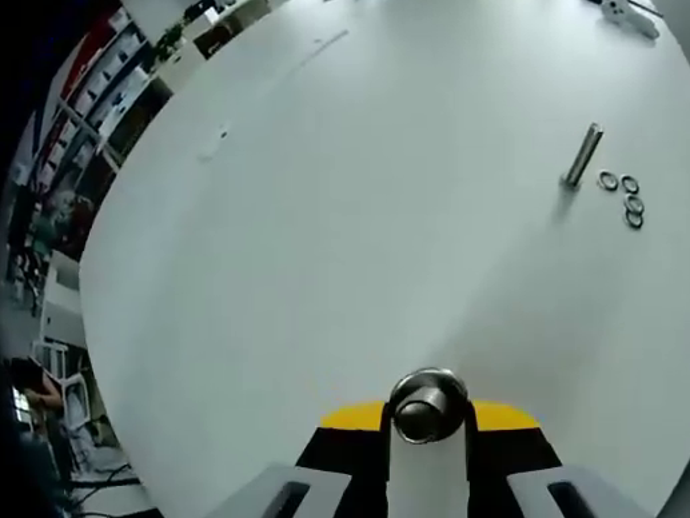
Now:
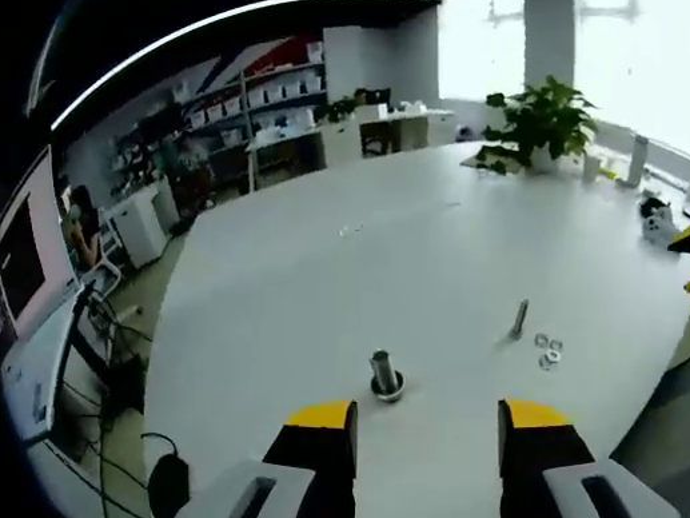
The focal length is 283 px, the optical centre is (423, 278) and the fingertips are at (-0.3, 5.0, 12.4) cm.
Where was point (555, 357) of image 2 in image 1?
[637, 203]
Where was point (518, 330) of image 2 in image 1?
[577, 177]
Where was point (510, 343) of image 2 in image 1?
[571, 200]
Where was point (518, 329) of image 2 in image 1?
[577, 174]
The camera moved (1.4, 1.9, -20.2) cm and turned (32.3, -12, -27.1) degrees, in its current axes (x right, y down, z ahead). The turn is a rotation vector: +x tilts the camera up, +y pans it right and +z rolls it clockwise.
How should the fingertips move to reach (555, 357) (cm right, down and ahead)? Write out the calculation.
In image 1: (637, 203)
Lens distortion: too large to triangulate
Depth by eye: about 31.0 cm
Right of the camera: about 16.1 cm
Down from the camera: about 9.6 cm
From the fingertips = (right, down, depth) - fingertips = (16.1, 9.6, 31.0) - (-0.3, 5.0, 12.4) = (16.4, 4.6, 18.6) cm
Between the fingers? no
